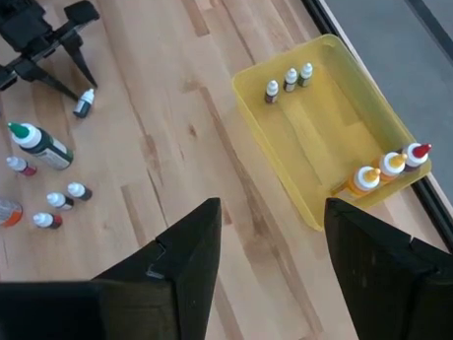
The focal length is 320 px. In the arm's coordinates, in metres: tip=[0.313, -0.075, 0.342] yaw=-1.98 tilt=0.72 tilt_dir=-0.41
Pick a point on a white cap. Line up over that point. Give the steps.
White cap: pixel (272, 87)
Going straight down, the gripper lands at: (255, 265)
Error right in the picture ≈ 0.024 m
Error up in the picture ≈ 0.254 m
Picture right, in the arm's axes = (cos(yaw), sin(yaw)) = (cos(-1.98), sin(-1.98)) = (-0.398, -0.917)
Picture up, in the arm's axes = (-sin(yaw), cos(yaw)) = (0.917, -0.398)
Move = error right × picture right + error up × picture up = 0.024 × (-0.398, -0.917) + 0.254 × (0.917, -0.398) = (0.223, -0.123) m
Target = tip + move = (0.313, -0.075) + (0.223, -0.123) = (0.536, -0.198) m
Distance to move = √(0.223² + (-0.123)²) = 0.255 m
Lined up before moving (within 0.02 m)? 0.255 ≥ 0.02, so no
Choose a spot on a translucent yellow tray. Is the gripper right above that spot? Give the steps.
Translucent yellow tray: pixel (331, 126)
Going straight down, the gripper lands at: (255, 265)
Error right in the picture ≈ 0.121 m
Error up in the picture ≈ 0.213 m
Picture right, in the arm's axes = (cos(yaw), sin(yaw)) = (cos(-1.98), sin(-1.98)) = (-0.398, -0.917)
Picture up, in the arm's axes = (-sin(yaw), cos(yaw)) = (0.917, -0.398)
Move = error right × picture right + error up × picture up = 0.121 × (-0.398, -0.917) + 0.213 × (0.917, -0.398) = (0.147, -0.196) m
Target = tip + move = (0.313, -0.075) + (0.147, -0.196) = (0.460, -0.271) m
Distance to move = √(0.147² + (-0.196)²) = 0.245 m
Lined up (within 0.02 m)? 0.245 ≥ 0.02, so no
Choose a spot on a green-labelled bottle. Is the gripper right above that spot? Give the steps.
Green-labelled bottle: pixel (39, 144)
Going straight down, the gripper lands at: (255, 265)
Error right in the picture ≈ -0.273 m
Error up in the picture ≈ 0.137 m
Picture right, in the arm's axes = (cos(yaw), sin(yaw)) = (cos(-1.98), sin(-1.98)) = (-0.398, -0.917)
Picture up, in the arm's axes = (-sin(yaw), cos(yaw)) = (0.917, -0.398)
Move = error right × picture right + error up × picture up = -0.273 × (-0.398, -0.917) + 0.137 × (0.917, -0.398) = (0.234, 0.196) m
Target = tip + move = (0.313, -0.075) + (0.234, 0.196) = (0.547, 0.121) m
Distance to move = √(0.234² + 0.196²) = 0.305 m
Lined up (within 0.02 m)? 0.305 ≥ 0.02, so no
